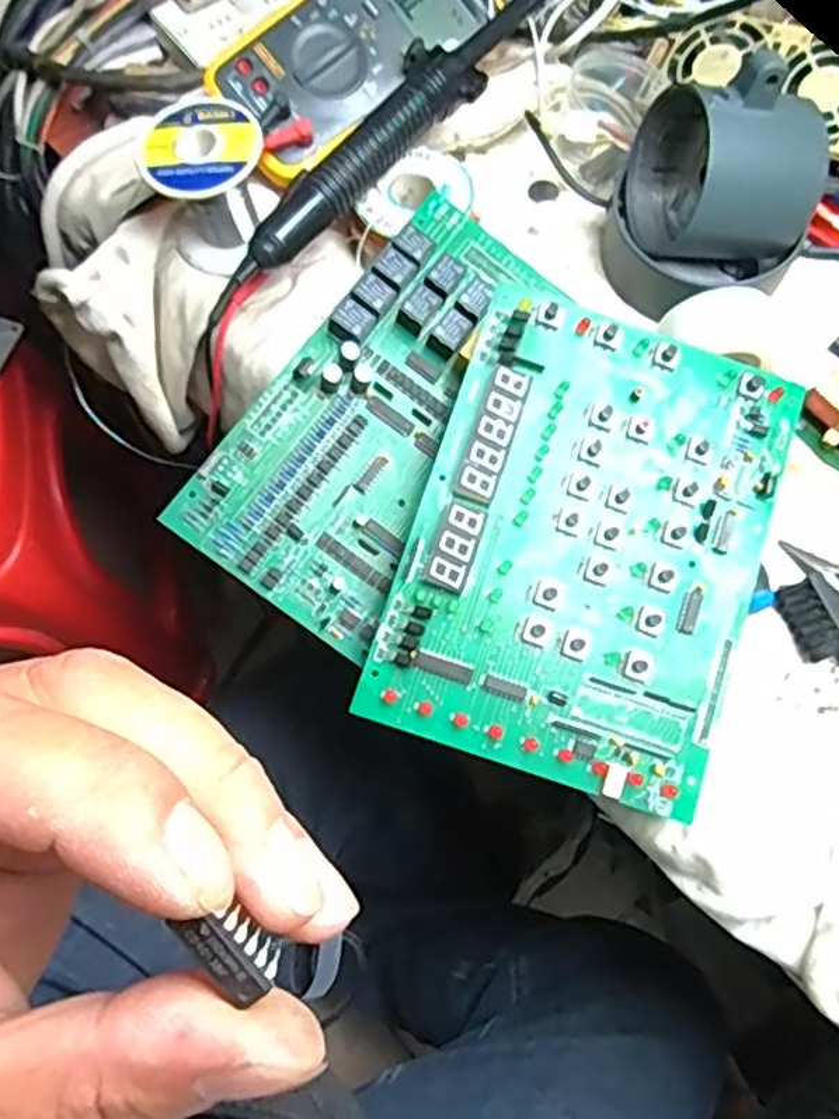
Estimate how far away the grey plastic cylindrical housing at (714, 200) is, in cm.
42.6
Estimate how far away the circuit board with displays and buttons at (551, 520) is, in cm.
36.9
